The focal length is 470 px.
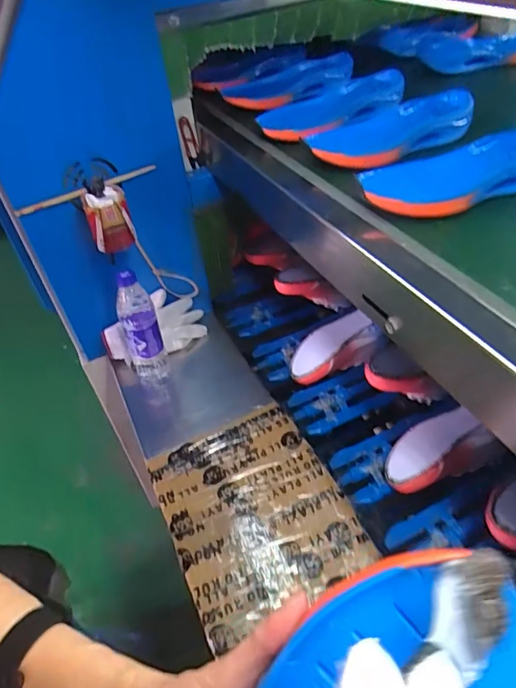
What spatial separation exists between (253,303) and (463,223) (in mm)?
573

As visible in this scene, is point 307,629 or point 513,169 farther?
point 513,169

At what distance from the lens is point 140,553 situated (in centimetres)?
162.3

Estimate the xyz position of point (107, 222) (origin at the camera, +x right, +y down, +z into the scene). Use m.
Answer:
(-0.230, -0.186, 0.706)

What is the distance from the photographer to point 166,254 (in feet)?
3.130

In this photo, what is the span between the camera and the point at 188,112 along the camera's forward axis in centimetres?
77.1

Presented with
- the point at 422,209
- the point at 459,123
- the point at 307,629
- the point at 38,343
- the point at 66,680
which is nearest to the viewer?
the point at 307,629

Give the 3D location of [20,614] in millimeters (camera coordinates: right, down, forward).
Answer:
(-156, 177, 314)

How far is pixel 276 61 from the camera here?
0.834m

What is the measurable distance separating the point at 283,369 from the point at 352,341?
0.144 metres

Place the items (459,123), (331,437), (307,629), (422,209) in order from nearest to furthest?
(307,629)
(422,209)
(459,123)
(331,437)

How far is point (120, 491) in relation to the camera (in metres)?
1.699

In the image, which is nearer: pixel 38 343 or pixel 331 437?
pixel 331 437

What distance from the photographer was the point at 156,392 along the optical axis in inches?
35.17

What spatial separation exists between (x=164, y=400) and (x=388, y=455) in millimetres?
418

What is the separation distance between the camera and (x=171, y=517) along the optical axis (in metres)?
0.693

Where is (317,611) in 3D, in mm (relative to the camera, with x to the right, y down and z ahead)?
(29, 130, 238)

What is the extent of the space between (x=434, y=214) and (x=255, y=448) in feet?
1.459

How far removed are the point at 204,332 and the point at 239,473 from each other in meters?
0.314

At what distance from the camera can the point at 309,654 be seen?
235 mm

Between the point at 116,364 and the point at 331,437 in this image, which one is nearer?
the point at 116,364

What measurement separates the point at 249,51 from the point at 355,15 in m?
0.212

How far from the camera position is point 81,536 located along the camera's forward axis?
1.695 metres
